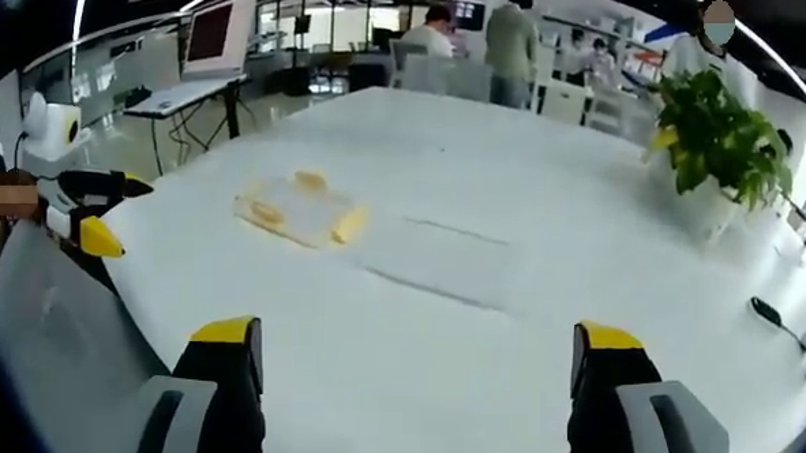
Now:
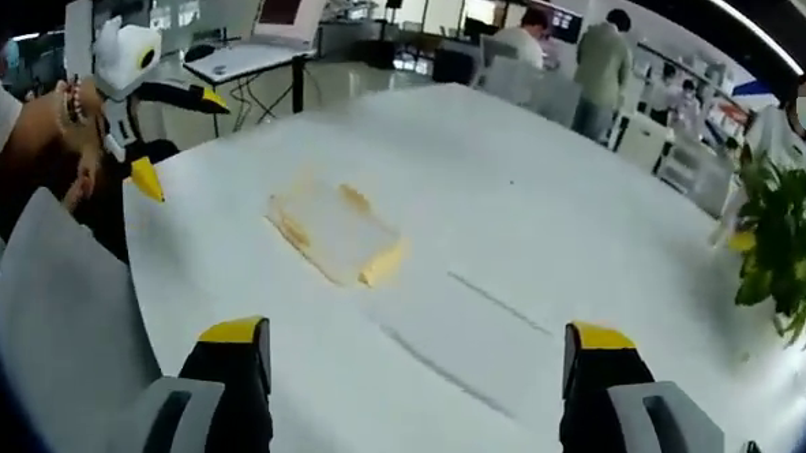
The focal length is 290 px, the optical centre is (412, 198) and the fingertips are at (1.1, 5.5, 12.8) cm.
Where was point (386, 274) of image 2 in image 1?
[355, 231]
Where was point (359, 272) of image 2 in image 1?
[331, 232]
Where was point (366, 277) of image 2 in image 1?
[339, 235]
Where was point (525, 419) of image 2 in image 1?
[511, 309]
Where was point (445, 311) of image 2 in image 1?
[413, 246]
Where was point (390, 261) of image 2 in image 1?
[354, 220]
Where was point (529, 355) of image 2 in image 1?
[496, 262]
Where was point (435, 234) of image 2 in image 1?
[387, 195]
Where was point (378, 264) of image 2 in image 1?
[345, 224]
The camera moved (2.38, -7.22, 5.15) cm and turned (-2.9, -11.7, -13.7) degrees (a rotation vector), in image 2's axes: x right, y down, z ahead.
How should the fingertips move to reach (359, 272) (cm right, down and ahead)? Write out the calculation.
Same point in image 1: (331, 232)
Lens distortion: small
Corrected for the turn = (331, 232) rotated by (2.9, 11.7, 13.7) degrees = (388, 204)
Disparity in y = 204 - 272 = -68 px
Pixels from centre = 204 - 198 = 6 px
Depth = (focal length * move down - pixels from centre * move ahead) / disparity = (290 * (-7.22) - 6 * 5.15) / (-68) = (-2093.8 - 30.9) / (-68) = -2124.7 / (-68) = 31.2 cm
Right of the camera: about -5.9 cm
Down from the camera: about 8.2 cm
Offset = (right, down, depth) - fingertips = (-5.9, 8.2, 31.2) - (1.1, 5.5, 12.8) = (-7.0, 2.7, 18.4) cm
If I closed now, would that point be between the fingertips? no
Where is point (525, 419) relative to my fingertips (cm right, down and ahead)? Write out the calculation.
Same point in image 1: (511, 309)
Lens distortion: too large to triangulate
Depth by eye: about 19.3 cm
Right of the camera: about 10.5 cm
Down from the camera: about 20.4 cm
Offset = (right, down, depth) - fingertips = (10.5, 20.4, 19.3) - (1.1, 5.5, 12.8) = (9.4, 14.9, 6.5) cm
If I closed now, would that point be between the fingertips? no
